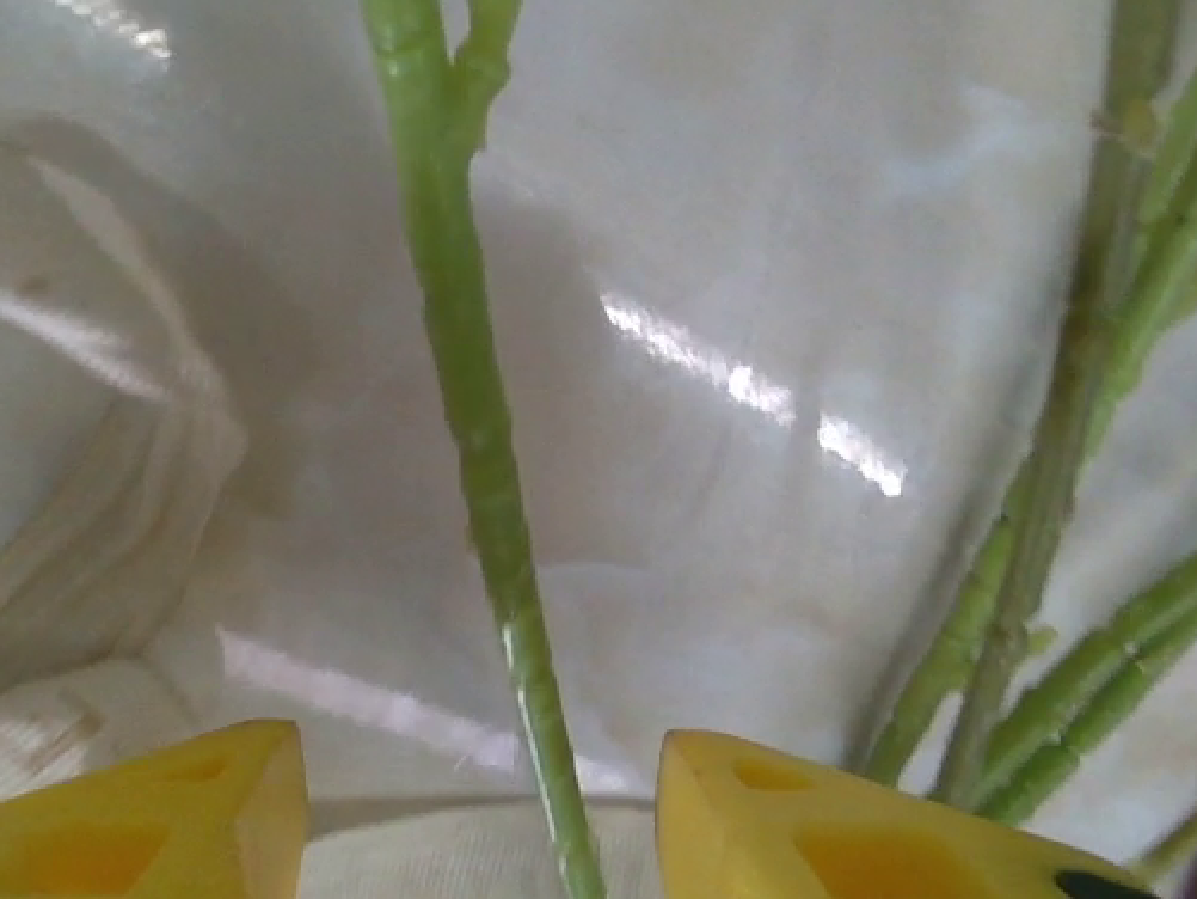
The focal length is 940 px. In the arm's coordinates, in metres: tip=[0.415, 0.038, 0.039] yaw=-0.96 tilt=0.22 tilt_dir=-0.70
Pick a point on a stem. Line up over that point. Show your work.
Stem: at (1148, 25)
Going straight down, the gripper lands at: (441, 632)
Gap right in the image: about 0.076 m
Gap up in the image: about 0.070 m
Image right, in the arm's axes = (cos(yaw), sin(yaw)) = (cos(-0.96), sin(-0.96)) = (0.574, -0.819)
Image up, in the arm's axes = (-sin(yaw), cos(yaw)) = (0.819, 0.574)
Move = gap right * image right + gap up * image up = 0.076 * (0.574, -0.819) + 0.070 * (0.819, 0.574) = (0.101, -0.022) m
Goal = tip + move = (0.415, 0.038) + (0.101, -0.022) = (0.516, 0.016) m
Distance to move = sqrt(0.101^2 + (-0.022)^2) = 0.103 m
Lined up to begin with (within 0.02 m)? 0.103 >= 0.02, so no
